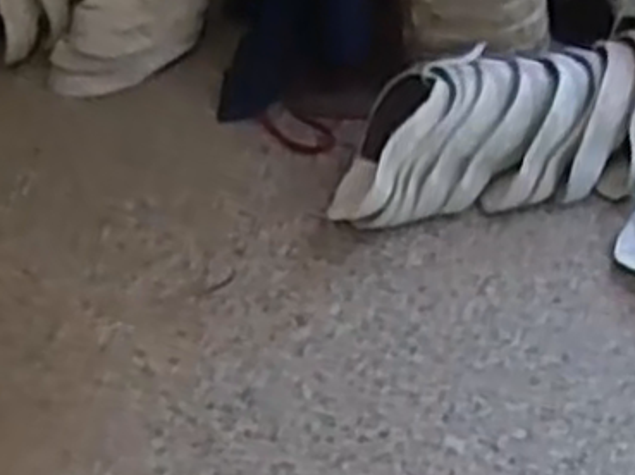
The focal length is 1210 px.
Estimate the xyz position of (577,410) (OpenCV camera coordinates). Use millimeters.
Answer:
(243, 163, 1115)

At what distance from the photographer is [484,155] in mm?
1350

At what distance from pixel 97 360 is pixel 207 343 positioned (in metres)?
0.110

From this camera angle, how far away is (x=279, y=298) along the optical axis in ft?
4.269

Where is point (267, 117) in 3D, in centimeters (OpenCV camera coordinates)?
(-6.2, -15.2, 155.8)

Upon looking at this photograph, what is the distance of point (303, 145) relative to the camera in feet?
4.936

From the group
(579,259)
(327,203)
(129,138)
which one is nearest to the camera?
(579,259)

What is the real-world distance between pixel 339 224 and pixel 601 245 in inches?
11.57

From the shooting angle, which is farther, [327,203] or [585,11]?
[585,11]

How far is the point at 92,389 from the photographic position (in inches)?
48.41

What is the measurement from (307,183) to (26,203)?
1.116ft

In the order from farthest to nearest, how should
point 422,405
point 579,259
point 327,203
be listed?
1. point 327,203
2. point 579,259
3. point 422,405

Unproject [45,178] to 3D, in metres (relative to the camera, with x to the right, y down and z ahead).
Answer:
(-0.333, -0.074, 1.554)

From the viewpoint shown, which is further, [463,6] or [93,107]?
[93,107]

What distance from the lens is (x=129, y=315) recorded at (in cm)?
131.7

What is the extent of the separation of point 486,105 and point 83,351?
503 mm

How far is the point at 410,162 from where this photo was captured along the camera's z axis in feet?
4.317

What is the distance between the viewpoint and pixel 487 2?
1.457m

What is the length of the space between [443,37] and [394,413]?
53.9 centimetres

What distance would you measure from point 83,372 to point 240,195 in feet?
1.008

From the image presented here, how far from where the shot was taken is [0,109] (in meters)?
1.701

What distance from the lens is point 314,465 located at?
1.113 metres

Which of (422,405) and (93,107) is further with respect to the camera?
(93,107)
